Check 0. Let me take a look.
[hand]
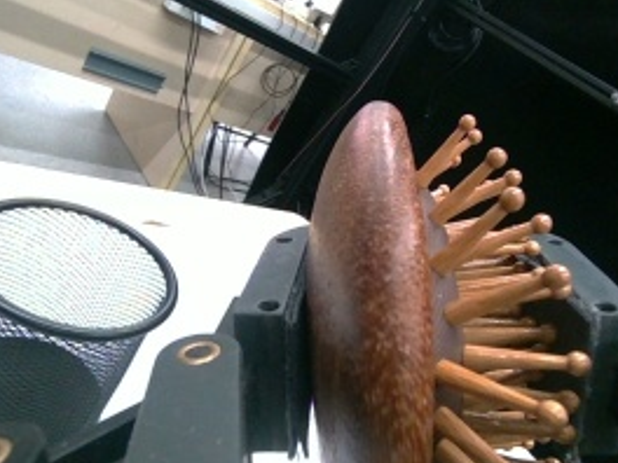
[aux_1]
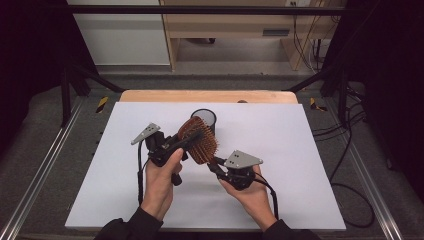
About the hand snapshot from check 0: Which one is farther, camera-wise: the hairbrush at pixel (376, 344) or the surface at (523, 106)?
surface at (523, 106)
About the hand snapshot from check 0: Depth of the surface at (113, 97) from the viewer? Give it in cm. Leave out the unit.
204.1
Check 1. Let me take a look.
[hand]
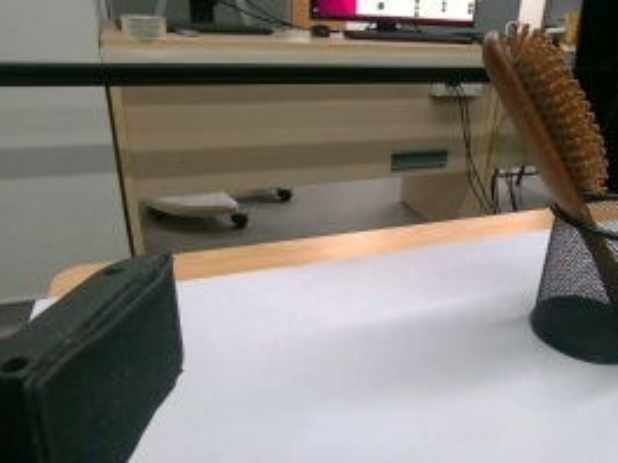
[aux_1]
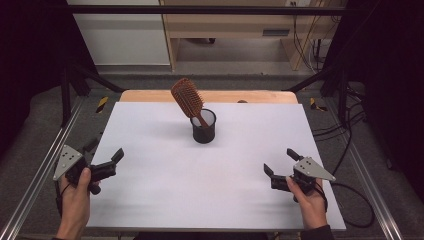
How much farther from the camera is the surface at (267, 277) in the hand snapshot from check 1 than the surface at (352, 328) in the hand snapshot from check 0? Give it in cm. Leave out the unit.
37.4
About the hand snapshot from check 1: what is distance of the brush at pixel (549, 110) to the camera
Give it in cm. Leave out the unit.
28.9
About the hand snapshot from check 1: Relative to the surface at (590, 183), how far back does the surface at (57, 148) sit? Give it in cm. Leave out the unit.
101.5
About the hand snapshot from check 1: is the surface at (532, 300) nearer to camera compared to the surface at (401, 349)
No
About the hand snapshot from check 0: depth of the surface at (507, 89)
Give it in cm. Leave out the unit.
131.6
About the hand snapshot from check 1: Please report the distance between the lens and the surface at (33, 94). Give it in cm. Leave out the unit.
126.2
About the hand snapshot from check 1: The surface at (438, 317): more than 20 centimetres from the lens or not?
Yes
